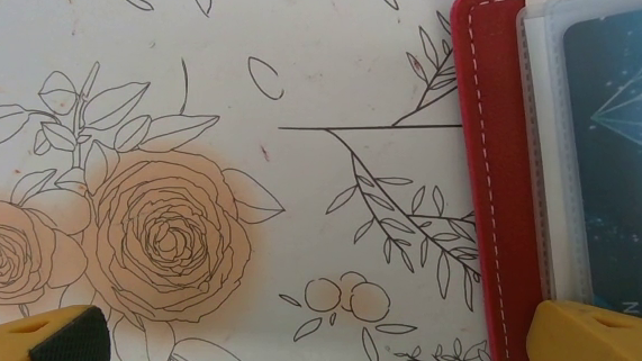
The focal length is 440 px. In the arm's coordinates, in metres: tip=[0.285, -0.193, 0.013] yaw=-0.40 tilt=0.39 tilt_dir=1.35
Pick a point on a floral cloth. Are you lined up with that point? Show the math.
Floral cloth: pixel (236, 60)
Spot straight below the gripper: (320, 312)
Error right in the picture ≈ -0.017 m
Error up in the picture ≈ 0.057 m
Picture right, in the arm's axes = (cos(yaw), sin(yaw)) = (cos(-0.40), sin(-0.40)) = (0.921, -0.389)
Picture up, in the arm's axes = (-sin(yaw), cos(yaw)) = (0.389, 0.921)
Move = error right * picture right + error up * picture up = -0.017 * (0.921, -0.389) + 0.057 * (0.389, 0.921) = (0.007, 0.059) m
New position = tip + move = (0.285, -0.193) + (0.007, 0.059) = (0.292, -0.134) m
Length of the move = sqrt(0.007^2 + 0.059^2) = 0.059 m
Lined up (within 0.02 m)? 0.059 >= 0.02, so no
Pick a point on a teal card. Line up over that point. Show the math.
Teal card: pixel (629, 150)
Spot straight below the gripper: (320, 312)
Error right in the picture ≈ 0.061 m
Error up in the picture ≈ 0.036 m
Picture right, in the arm's axes = (cos(yaw), sin(yaw)) = (cos(-0.40), sin(-0.40)) = (0.921, -0.389)
Picture up, in the arm's axes = (-sin(yaw), cos(yaw)) = (0.389, 0.921)
Move = error right * picture right + error up * picture up = 0.061 * (0.921, -0.389) + 0.036 * (0.389, 0.921) = (0.070, 0.009) m
New position = tip + move = (0.285, -0.193) + (0.070, 0.009) = (0.355, -0.184) m
Length of the move = sqrt(0.070^2 + 0.009^2) = 0.071 m
Already lined up (within 0.02 m)? 0.071 >= 0.02, so no
